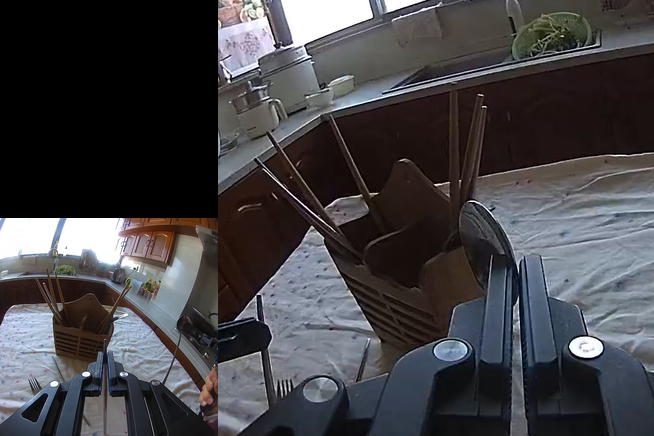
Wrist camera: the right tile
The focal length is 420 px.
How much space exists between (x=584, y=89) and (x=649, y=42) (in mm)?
257

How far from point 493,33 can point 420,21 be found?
1.164 ft

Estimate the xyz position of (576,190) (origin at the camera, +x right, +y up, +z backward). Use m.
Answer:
(0.195, 0.037, -0.565)

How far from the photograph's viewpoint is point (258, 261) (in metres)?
1.29

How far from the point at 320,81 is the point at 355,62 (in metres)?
0.28

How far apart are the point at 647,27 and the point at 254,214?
1.50m

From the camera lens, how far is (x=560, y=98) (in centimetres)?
124.3

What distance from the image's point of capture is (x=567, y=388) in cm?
7.5

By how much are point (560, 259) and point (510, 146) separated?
979 mm

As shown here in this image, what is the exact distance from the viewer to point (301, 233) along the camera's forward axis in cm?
147.6

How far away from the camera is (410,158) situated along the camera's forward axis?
5.108 ft

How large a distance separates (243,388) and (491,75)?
114.2 cm

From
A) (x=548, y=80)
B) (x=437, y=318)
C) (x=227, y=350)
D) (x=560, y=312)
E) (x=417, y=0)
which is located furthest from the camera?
(x=417, y=0)

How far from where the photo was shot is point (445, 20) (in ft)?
5.76

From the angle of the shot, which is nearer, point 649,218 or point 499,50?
point 649,218

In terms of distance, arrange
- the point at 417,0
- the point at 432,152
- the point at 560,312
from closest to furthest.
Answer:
the point at 560,312 < the point at 432,152 < the point at 417,0

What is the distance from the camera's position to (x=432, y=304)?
302 millimetres

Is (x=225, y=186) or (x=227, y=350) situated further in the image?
(x=225, y=186)

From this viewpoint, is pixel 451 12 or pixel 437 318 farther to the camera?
pixel 451 12

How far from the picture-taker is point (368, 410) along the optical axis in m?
0.07

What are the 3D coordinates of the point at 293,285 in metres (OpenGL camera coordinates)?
(-0.217, -0.105, -0.611)

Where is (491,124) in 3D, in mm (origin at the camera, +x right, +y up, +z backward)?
(181, 312, -1373)

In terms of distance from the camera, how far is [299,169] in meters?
1.50
